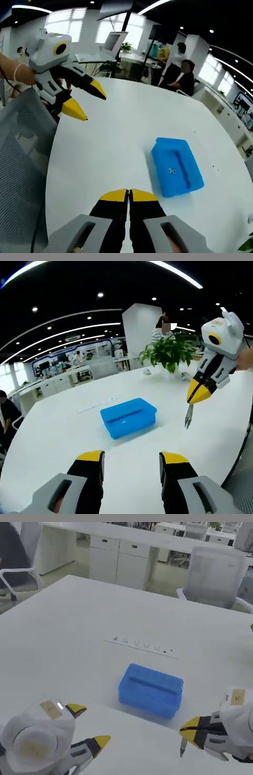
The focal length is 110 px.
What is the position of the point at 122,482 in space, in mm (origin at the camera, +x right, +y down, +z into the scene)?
(-12, 204, 175)

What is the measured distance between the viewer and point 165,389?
0.606 m

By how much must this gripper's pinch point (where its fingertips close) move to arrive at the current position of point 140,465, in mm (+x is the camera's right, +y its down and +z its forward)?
(19, 114, 103)

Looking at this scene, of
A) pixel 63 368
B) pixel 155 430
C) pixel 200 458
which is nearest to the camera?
pixel 200 458

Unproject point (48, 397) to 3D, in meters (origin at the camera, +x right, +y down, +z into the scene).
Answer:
(-0.761, 0.080, 0.889)

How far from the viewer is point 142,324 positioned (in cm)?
275.3

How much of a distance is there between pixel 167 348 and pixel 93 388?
604 millimetres

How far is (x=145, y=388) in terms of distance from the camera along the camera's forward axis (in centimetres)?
66.4

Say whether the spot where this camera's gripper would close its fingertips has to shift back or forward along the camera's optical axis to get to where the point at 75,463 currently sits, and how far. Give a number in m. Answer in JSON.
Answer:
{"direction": "back", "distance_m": 0.039}

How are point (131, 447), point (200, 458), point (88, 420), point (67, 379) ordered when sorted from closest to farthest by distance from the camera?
point (200, 458)
point (131, 447)
point (88, 420)
point (67, 379)

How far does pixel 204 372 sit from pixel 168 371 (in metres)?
0.552

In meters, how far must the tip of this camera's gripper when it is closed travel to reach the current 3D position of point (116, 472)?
0.162

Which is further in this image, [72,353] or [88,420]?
[72,353]

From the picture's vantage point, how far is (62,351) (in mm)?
4360

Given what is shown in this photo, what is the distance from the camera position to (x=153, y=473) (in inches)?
7.25

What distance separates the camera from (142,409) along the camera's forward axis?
0.440m

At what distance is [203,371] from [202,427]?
0.670ft

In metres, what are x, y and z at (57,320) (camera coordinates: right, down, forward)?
(-2.341, -2.290, 2.696)

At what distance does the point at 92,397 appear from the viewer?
676mm

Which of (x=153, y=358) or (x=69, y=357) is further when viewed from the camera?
(x=69, y=357)

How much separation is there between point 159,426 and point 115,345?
4678mm

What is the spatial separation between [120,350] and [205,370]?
11.714 feet

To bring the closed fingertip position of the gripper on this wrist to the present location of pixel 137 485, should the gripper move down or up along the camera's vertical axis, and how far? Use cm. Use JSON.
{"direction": "down", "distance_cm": 13.3}

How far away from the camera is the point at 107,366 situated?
6.103 feet

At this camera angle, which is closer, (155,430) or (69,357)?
(155,430)

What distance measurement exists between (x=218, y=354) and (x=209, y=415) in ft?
0.862

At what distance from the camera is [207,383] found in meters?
0.168
